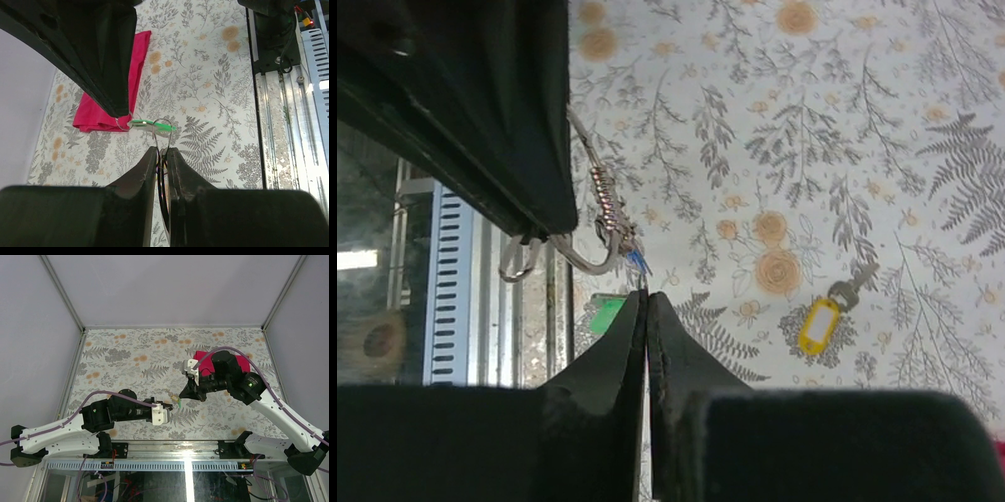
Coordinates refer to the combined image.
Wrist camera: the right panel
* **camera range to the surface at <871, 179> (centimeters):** 44.8
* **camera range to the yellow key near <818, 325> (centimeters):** 41.7
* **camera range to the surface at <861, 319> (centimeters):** 41.9
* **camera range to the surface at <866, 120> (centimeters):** 46.2
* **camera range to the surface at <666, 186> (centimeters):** 45.5
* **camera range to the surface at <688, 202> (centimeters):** 45.0
